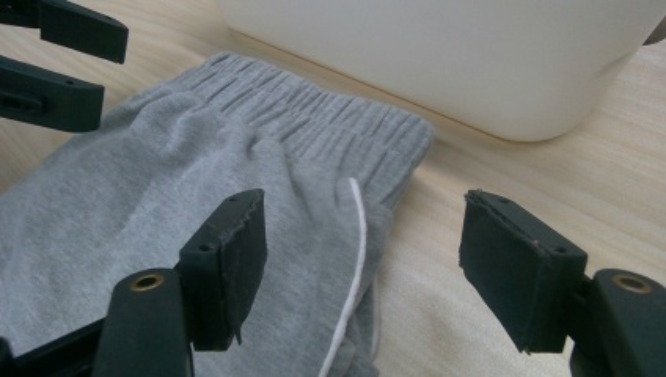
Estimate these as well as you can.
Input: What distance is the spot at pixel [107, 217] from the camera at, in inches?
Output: 6.5
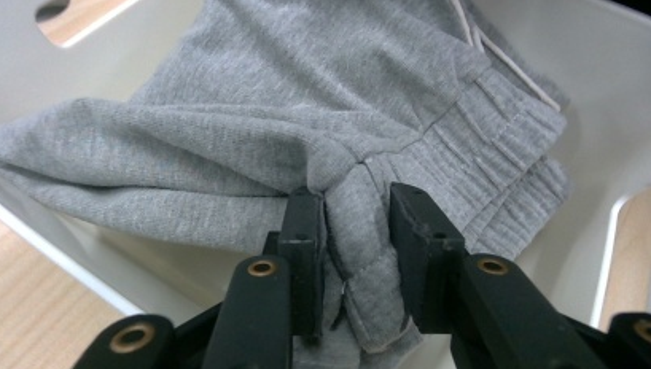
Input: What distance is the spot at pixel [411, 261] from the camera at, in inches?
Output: 3.3
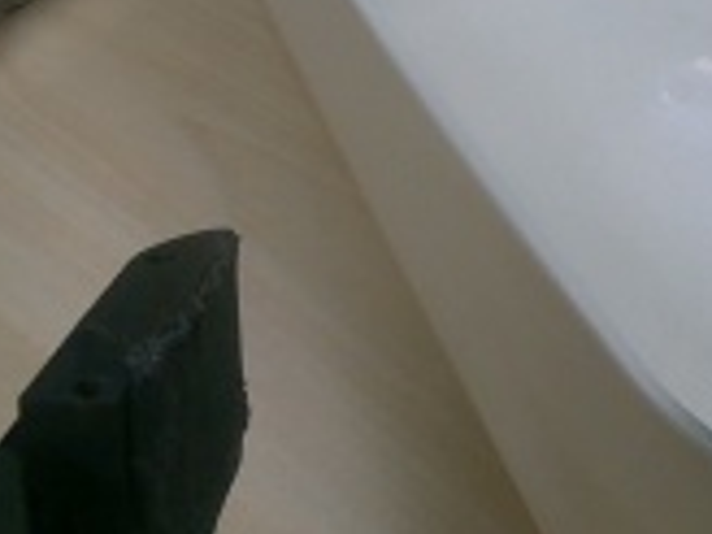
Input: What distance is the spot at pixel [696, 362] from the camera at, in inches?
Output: 8.3
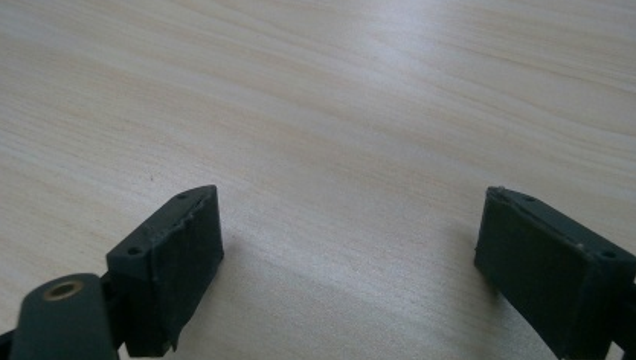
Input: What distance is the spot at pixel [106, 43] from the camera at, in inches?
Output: 6.2
